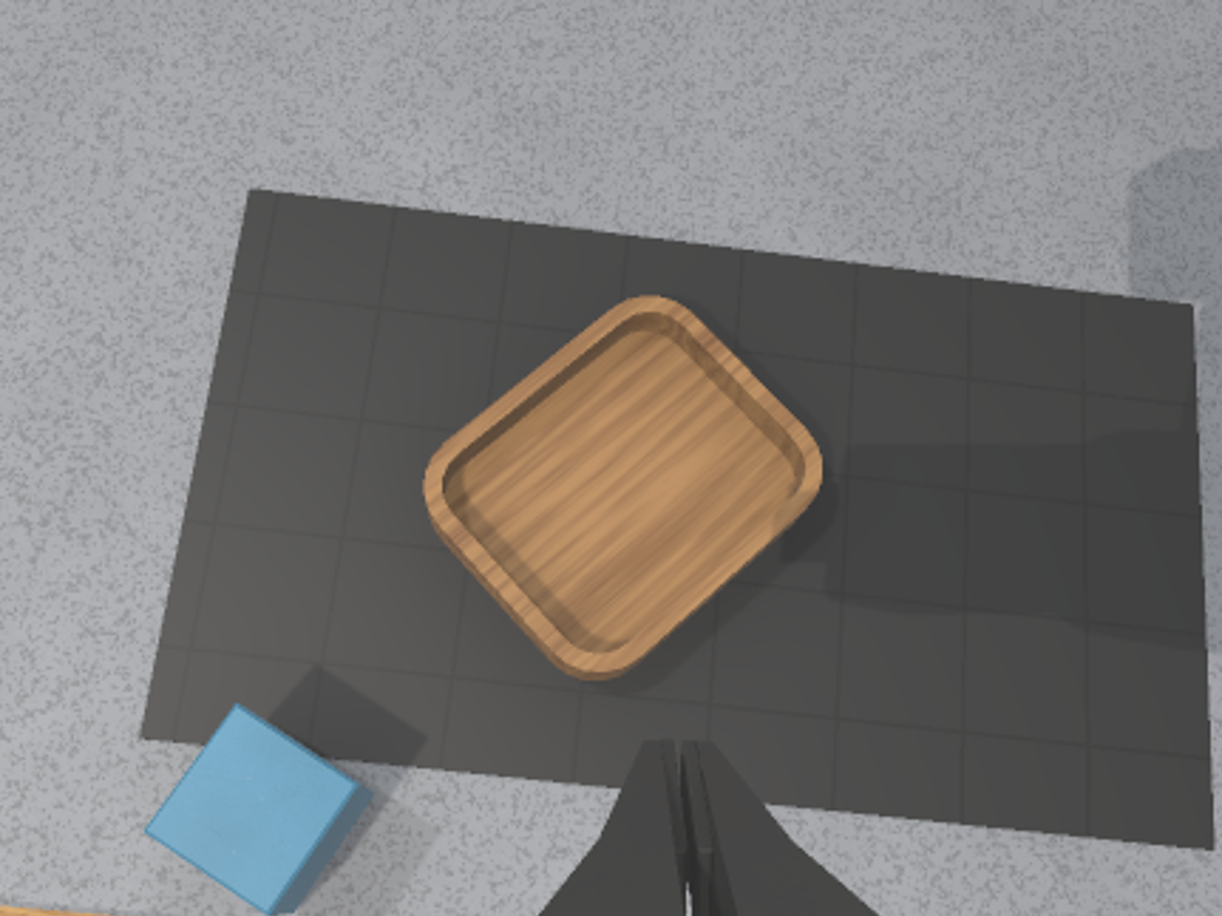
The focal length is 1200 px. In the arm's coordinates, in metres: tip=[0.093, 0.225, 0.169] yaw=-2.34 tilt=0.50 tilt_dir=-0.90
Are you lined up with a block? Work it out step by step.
Block: pixel (259, 812)
Where the gripper would land: (586, 829)
Gap right in the picture: about -0.095 m
Gap up in the picture: about 0.001 m
Picture right, in the arm's axes = (cos(yaw), sin(yaw)) = (cos(-2.34), sin(-2.34)) = (-0.696, -0.718)
Picture up, in the arm's axes = (-sin(yaw), cos(yaw)) = (0.718, -0.696)
Move = gap right * picture right + gap up * picture up = -0.095 * (-0.696, -0.718) + 0.001 * (0.718, -0.696) = (0.067, 0.068) m
Goal = tip + move = (0.093, 0.225) + (0.067, 0.068) = (0.160, 0.293) m
Distance to move = sqrt(0.067^2 + 0.068^2) = 0.095 m
Lined up (within 0.02 m)? 0.095 >= 0.02, so no
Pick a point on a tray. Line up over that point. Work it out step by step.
Tray: pixel (622, 486)
Where the gripper would land: (586, 829)
Gap right in the picture: about 0.010 m
Gap up in the picture: about 0.117 m
Picture right, in the arm's axes = (cos(yaw), sin(yaw)) = (cos(-2.34), sin(-2.34)) = (-0.696, -0.718)
Picture up, in the arm's axes = (-sin(yaw), cos(yaw)) = (0.718, -0.696)
Move = gap right * picture right + gap up * picture up = 0.010 * (-0.696, -0.718) + 0.117 * (0.718, -0.696) = (0.077, -0.089) m
Goal = tip + move = (0.093, 0.225) + (0.077, -0.089) = (0.170, 0.136) m
Distance to move = sqrt(0.077^2 + (-0.089)^2) = 0.118 m
Already lined up (within 0.02 m)? 0.118 >= 0.02, so no
